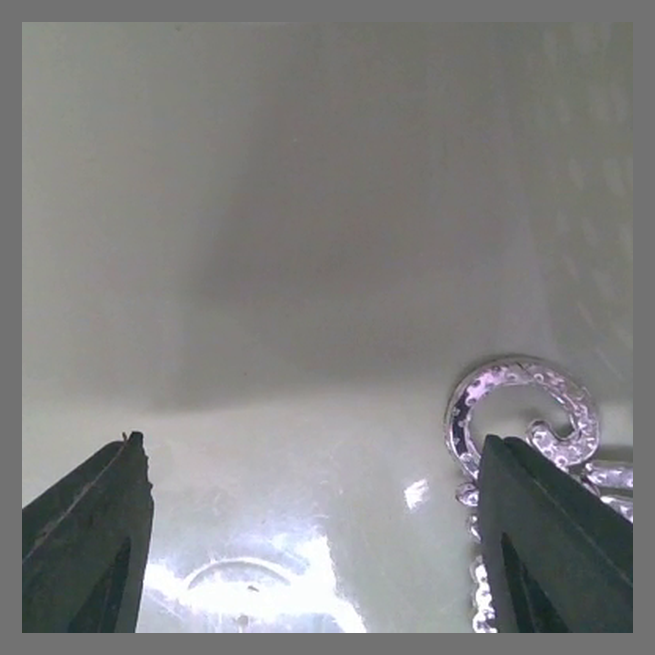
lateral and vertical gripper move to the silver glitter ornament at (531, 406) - 38 mm right; 1 mm up
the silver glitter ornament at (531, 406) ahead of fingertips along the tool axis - 15 mm
